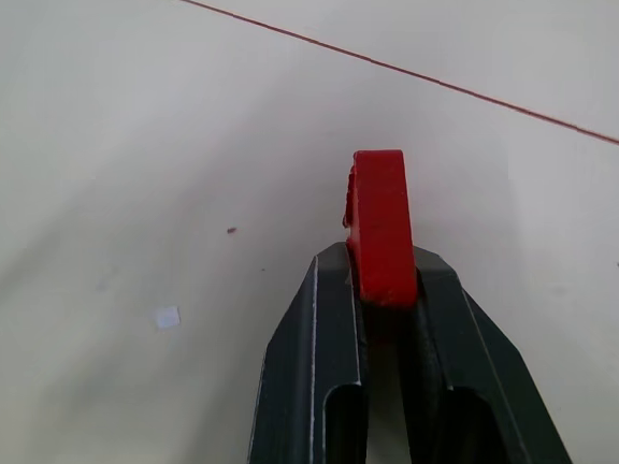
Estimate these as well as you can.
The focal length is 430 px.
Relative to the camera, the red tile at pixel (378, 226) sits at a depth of 7.7 cm.
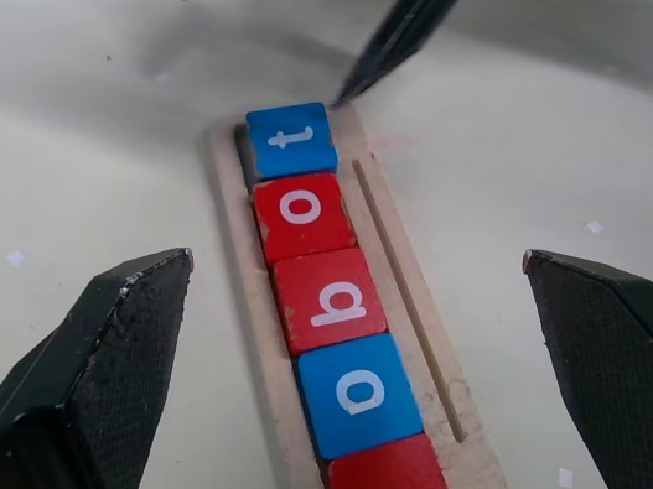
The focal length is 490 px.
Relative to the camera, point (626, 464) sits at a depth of 7.2 cm.
